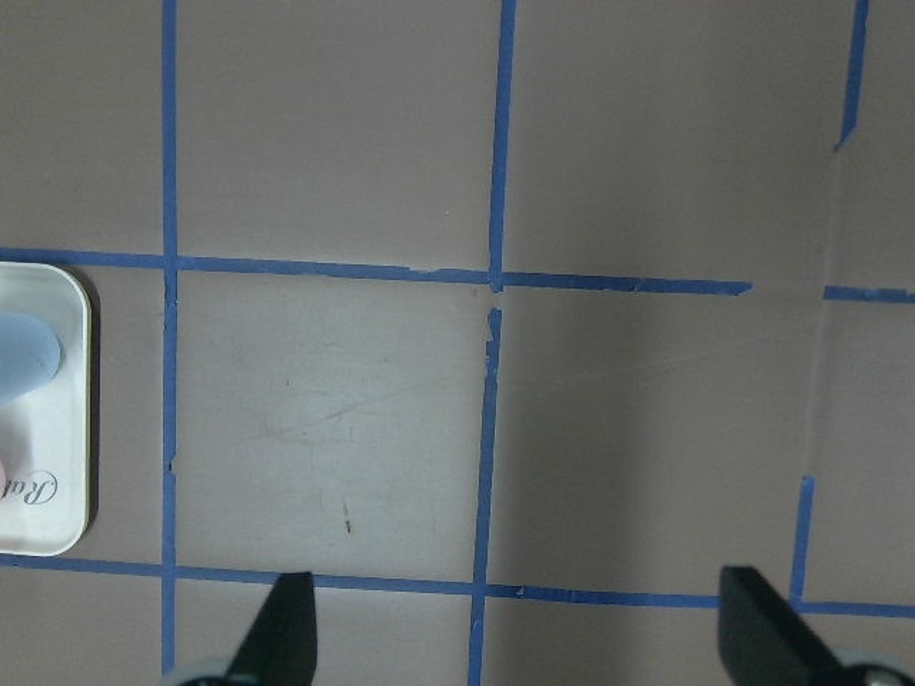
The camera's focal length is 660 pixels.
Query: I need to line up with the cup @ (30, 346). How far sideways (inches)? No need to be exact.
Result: 12 inches to the left
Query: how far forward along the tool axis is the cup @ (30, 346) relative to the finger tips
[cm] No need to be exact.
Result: 30 centimeters
